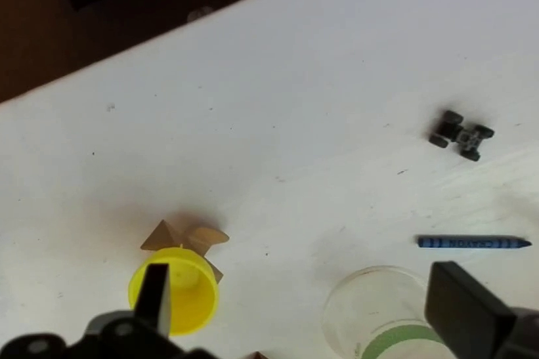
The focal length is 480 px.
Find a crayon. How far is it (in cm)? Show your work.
Position in the image: (471, 243)
Edges: (415, 242), (529, 242)
Apparent size = 529 − 415 = 114 px
Real size ≈ 8.6 cm
Depth = focal length × real size / apparent size = 480 × 8.6 / 114 = 36.2 cm
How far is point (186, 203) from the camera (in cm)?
37.1
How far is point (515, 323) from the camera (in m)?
0.12
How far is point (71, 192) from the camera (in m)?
0.37
